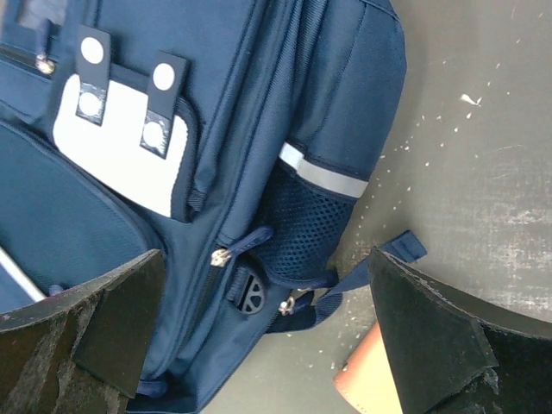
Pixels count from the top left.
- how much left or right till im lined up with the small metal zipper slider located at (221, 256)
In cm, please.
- About 3.1 cm to the left.
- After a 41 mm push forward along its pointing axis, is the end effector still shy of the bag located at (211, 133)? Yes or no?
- Yes.
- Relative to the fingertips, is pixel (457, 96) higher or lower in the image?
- In the image, pixel (457, 96) appears higher than the fingertips.
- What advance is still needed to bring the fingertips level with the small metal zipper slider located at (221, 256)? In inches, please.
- Approximately 1.4 in.
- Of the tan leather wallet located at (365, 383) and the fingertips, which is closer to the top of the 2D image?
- The fingertips are closer to the top edge than the tan leather wallet located at (365, 383).
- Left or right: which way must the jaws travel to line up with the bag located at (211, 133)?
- Should be left.
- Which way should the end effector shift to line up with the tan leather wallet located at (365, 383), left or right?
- The answer is right.
